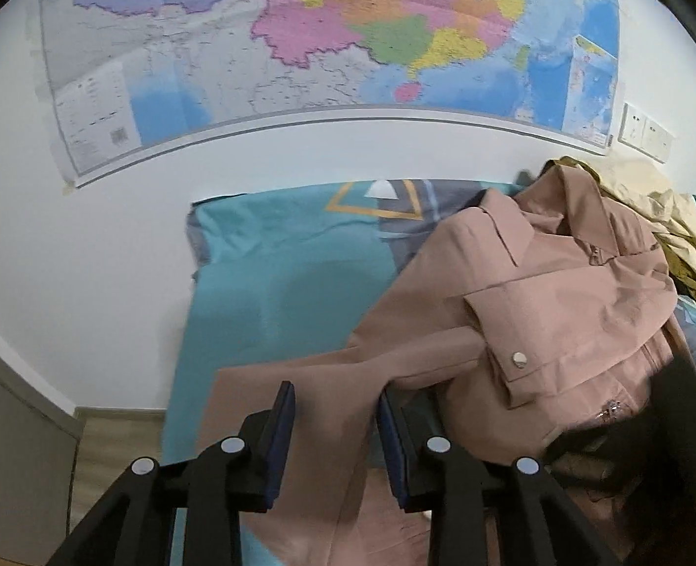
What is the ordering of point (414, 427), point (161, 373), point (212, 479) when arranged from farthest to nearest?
point (161, 373), point (414, 427), point (212, 479)

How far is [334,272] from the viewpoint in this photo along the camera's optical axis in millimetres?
341

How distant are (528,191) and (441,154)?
0.464 ft

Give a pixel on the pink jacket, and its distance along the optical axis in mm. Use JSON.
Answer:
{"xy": [553, 289], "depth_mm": 258}

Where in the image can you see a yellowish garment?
(647, 196)

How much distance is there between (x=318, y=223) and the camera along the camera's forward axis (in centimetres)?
41.3

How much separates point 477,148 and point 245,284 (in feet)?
1.21

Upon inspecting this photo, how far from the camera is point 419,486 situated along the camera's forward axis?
6.4 centimetres

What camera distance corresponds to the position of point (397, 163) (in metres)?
0.40

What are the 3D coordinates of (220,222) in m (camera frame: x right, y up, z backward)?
(-0.175, 0.088, -0.392)

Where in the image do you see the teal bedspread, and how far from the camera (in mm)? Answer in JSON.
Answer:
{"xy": [283, 280], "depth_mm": 336}

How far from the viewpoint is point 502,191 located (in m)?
0.42

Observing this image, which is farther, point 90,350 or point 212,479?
point 90,350

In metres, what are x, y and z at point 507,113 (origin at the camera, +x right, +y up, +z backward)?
(0.231, 0.249, -0.345)

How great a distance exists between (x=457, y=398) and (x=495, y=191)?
0.983 ft

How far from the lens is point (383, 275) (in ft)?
1.09

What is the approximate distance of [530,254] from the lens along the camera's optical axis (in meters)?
0.33

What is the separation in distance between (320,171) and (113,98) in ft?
1.04

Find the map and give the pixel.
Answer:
[332, 48]

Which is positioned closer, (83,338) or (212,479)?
(212,479)

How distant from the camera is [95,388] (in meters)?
0.72
